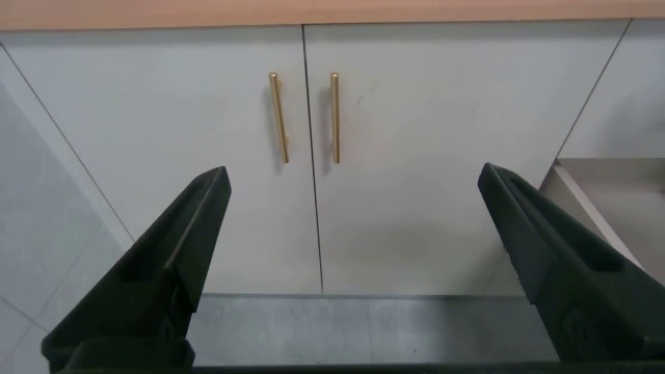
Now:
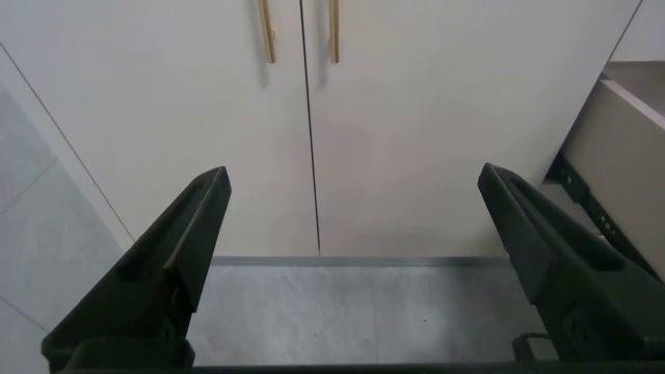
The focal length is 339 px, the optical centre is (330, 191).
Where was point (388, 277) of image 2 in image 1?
[383, 309]
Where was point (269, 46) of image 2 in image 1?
[284, 152]
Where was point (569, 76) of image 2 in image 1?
[529, 166]
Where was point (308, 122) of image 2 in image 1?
[314, 197]
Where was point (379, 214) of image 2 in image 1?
[374, 262]
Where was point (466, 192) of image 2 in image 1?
[448, 247]
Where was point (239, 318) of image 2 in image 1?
[252, 346]
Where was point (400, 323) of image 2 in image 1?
[393, 352]
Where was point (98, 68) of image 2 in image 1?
[143, 160]
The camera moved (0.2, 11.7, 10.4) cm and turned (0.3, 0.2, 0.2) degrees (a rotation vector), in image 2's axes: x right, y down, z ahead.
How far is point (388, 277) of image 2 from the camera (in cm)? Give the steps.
Same point in image 1: (383, 309)
Lens distortion: small
With the camera's turn undone = (383, 309) rotated by (-0.3, -0.2, -0.2) degrees = (382, 311)
Parallax in y = 311 − 277 = 34 px
Pixels from centre = 311 − 191 = 120 px
Depth = (focal length × move down − pixels from centre × move ahead) / parallax = (339 × 11.7 − 120 × 10.4) / 34 = (3966.3 − 1248) / 34 = 2718.3 / 34 = 80.0 cm
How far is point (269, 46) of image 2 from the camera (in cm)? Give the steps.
Same point in image 1: (284, 152)
Lens distortion: small
With the camera's turn undone = (284, 152) rotated by (-0.3, -0.2, -0.2) degrees = (283, 154)
Parallax in y = 154 − 46 = 108 px
Pixels from centre = 154 − 191 = -37 px
Depth = (focal length × move down − pixels from centre × move ahead) / parallax = (339 × 11.7 − (-37) × 10.4) / 108 = (3966.3 − (-384.8)) / 108 = 4351.1 / 108 = 40.3 cm
